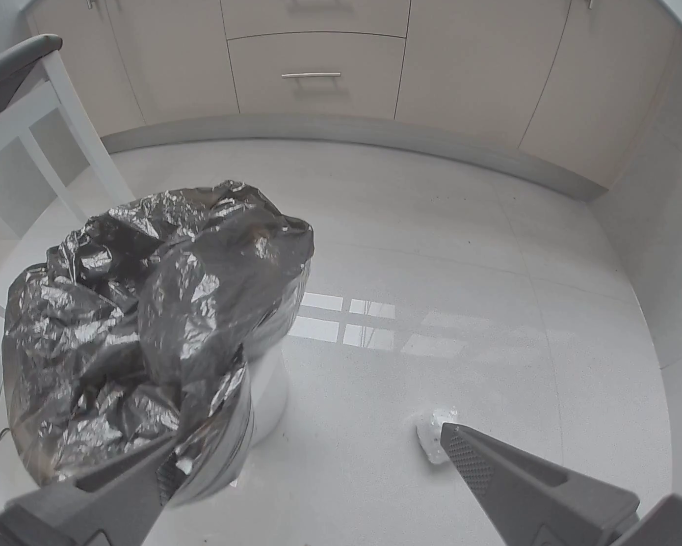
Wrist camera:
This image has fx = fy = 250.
the surface at 495,327 distance from viewpoint (millimeters) ... 417
the surface at 282,474 distance to camera (millimeters) ... 256
the surface at 480,129 distance to camera (millimeters) ... 633
